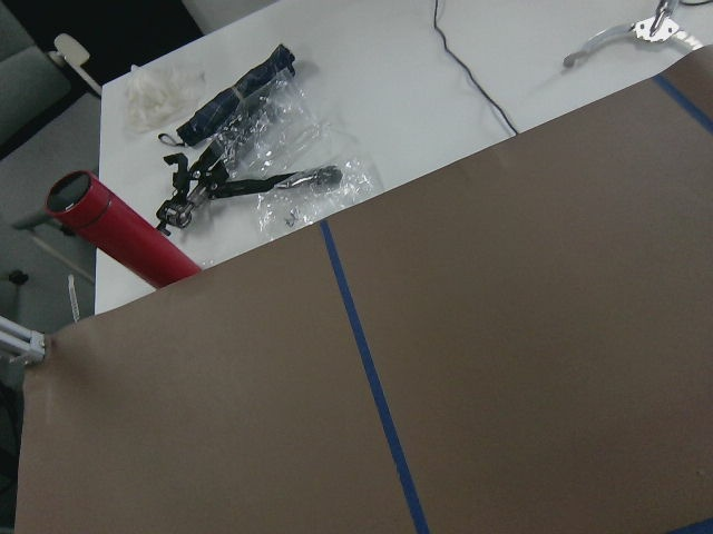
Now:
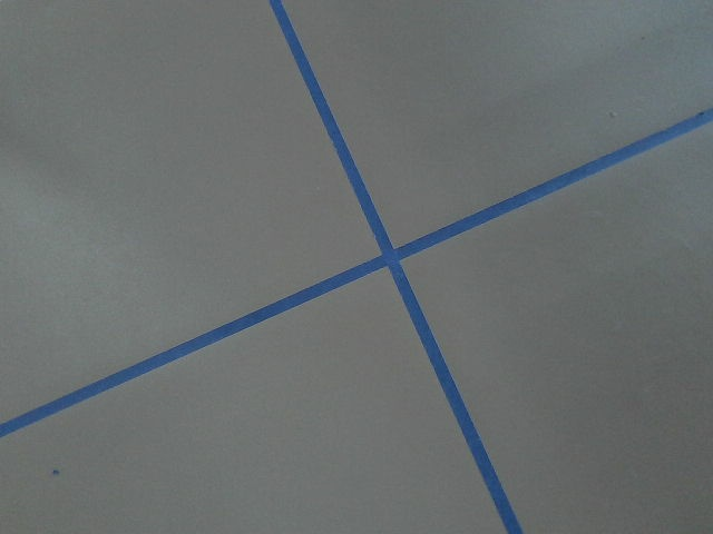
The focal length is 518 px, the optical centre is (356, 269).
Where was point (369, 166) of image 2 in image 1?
[430, 501]
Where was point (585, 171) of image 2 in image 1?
out of view
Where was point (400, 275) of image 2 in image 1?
out of view
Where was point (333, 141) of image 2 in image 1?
[396, 468]
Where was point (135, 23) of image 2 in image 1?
[234, 329]
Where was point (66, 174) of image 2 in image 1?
[153, 468]
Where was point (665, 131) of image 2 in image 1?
out of view
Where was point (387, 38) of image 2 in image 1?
[453, 363]
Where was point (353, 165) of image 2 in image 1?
[414, 497]
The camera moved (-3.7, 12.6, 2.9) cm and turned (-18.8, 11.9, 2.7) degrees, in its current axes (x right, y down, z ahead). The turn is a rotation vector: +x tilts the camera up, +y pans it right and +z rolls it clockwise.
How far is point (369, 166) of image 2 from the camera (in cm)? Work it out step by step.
Match in image 1: (430, 501)
Lens distortion: small
Corrected for the turn = (430, 501) rotated by (18.8, -11.9, -2.7) degrees = (325, 315)
Shift in y = 315 − 166 = 149 px
Pixels from centre = 315 − 269 = 46 px
Depth = (focal length × move down − pixels from centre × move ahead) / shift = (518 × 12.6 − 46 × 2.9) / 149 = (6526.8 − 133.4) / 149 = 6393.4 / 149 = 42.9 cm
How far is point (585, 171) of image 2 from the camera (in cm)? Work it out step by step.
Match in image 1: out of view, so can't triangulate
Estimated depth ≈ 40.5 cm
